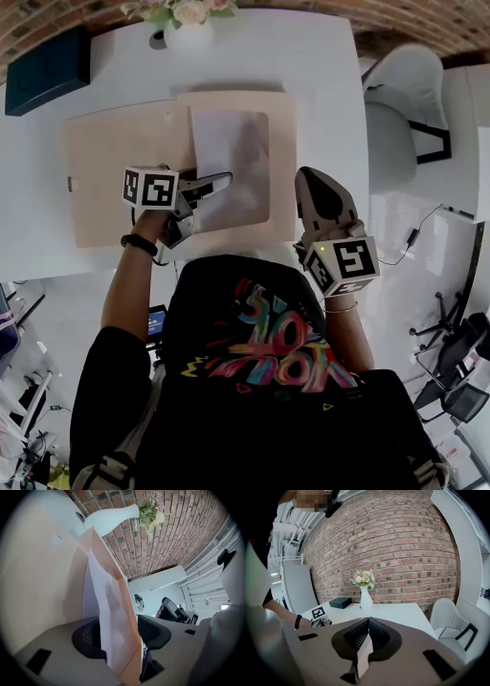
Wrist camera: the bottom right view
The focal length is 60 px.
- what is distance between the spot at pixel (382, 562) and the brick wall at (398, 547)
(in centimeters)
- 19.1 cm
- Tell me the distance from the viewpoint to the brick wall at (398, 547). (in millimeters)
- 397 mm
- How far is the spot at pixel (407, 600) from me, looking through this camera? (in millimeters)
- 476 mm
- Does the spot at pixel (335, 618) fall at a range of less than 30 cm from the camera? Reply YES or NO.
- NO
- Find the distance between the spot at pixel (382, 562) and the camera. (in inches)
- 18.6 in
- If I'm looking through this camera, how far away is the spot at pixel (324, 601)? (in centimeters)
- 96.2 cm
